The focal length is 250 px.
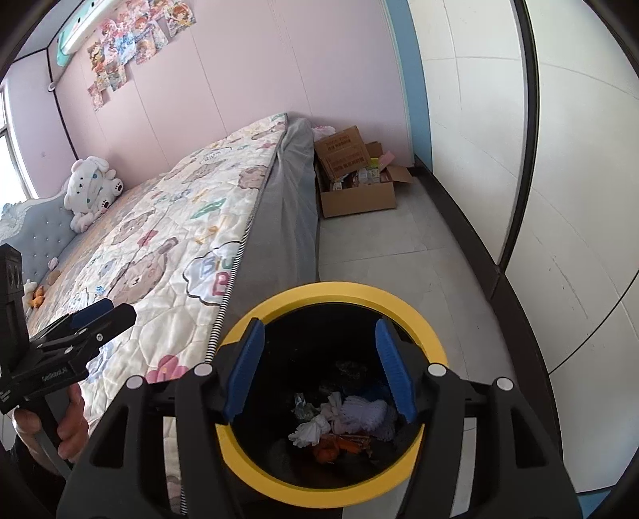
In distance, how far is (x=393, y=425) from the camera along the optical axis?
339 mm

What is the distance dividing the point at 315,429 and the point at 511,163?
0.77 m

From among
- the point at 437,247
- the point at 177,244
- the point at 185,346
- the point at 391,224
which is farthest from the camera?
the point at 391,224

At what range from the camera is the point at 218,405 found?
0.210 feet

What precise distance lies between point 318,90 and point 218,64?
0.70 m

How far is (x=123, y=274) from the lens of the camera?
0.47 metres

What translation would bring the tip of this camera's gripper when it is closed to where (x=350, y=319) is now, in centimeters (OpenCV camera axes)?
(3.9, 4.7, 20.2)

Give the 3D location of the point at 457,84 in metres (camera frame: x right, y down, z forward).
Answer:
(0.483, -0.620, 0.601)

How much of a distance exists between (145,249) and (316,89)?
4.397ft

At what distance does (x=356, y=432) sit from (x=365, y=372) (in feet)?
0.38

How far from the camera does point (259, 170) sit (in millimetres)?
696

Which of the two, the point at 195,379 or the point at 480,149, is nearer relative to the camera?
the point at 195,379

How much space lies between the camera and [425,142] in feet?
3.84

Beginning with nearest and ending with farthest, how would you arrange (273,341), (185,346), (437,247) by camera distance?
(185,346), (273,341), (437,247)

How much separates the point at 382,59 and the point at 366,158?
2.222 ft

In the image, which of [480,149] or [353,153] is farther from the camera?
[353,153]

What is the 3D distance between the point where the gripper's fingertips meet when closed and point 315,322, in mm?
223

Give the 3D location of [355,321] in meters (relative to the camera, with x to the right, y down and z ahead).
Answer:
(0.047, 0.086, 0.330)

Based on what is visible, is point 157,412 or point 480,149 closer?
point 157,412

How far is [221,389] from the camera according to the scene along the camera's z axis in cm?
7.1

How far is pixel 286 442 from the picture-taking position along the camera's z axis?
336 millimetres

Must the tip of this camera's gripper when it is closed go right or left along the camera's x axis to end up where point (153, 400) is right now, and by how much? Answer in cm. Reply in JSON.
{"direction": "left", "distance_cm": 5.9}

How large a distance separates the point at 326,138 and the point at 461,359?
1248mm

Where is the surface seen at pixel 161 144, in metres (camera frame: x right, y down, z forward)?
(-1.258, -0.905, 1.484)

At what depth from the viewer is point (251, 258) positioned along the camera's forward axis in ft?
1.41

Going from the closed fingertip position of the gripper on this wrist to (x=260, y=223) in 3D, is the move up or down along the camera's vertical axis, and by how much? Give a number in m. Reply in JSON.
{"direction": "up", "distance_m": 0.111}

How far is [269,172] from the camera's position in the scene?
2.248 ft
